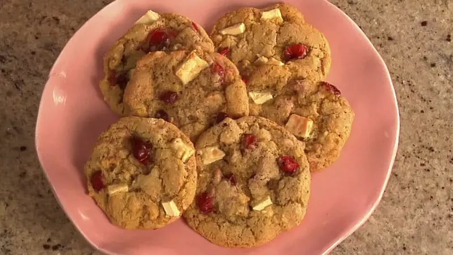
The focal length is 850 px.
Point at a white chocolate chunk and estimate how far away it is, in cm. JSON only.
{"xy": [191, 68], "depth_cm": 50.9}
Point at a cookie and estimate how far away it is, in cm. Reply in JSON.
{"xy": [248, 183], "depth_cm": 49.9}
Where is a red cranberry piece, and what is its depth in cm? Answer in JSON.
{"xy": [141, 150], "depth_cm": 49.7}
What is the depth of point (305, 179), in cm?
49.9
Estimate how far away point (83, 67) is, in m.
0.538
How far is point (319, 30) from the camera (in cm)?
55.4
